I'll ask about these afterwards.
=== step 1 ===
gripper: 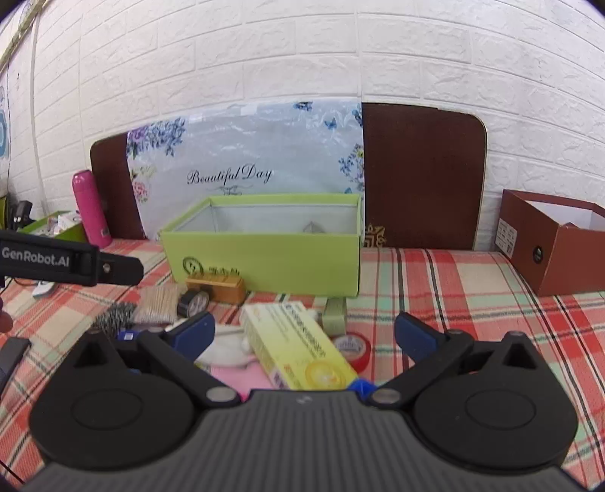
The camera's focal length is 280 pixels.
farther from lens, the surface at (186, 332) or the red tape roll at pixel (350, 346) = The red tape roll at pixel (350, 346).
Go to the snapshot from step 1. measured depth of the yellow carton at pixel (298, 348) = 8.9in.
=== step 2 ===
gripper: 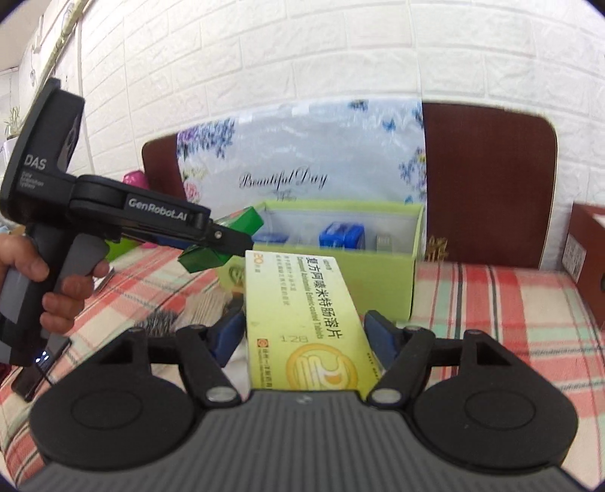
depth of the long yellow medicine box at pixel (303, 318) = 4.9in.
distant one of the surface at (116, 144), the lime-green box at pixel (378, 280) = The surface at (116, 144).
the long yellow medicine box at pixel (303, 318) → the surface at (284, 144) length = 14.6in.
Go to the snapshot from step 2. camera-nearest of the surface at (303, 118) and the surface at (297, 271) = The surface at (297, 271).
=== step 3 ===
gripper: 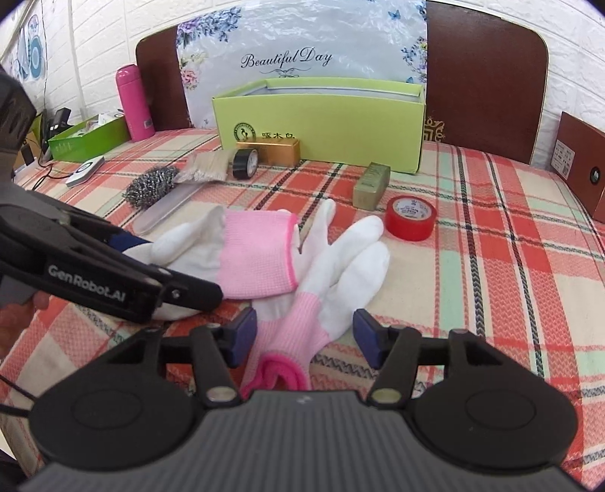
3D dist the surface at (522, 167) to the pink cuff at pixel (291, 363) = 17.0in.
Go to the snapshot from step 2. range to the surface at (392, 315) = 11.9in.
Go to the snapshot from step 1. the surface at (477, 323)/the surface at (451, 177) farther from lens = The surface at (451, 177).
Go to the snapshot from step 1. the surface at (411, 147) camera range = 15.8in.
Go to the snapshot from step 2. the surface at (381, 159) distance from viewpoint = 15.2in.
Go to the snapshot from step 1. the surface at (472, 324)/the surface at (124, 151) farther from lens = The surface at (124, 151).
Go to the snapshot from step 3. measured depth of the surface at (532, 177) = 11.7in.
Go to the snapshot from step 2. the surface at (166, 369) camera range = 10.0in.
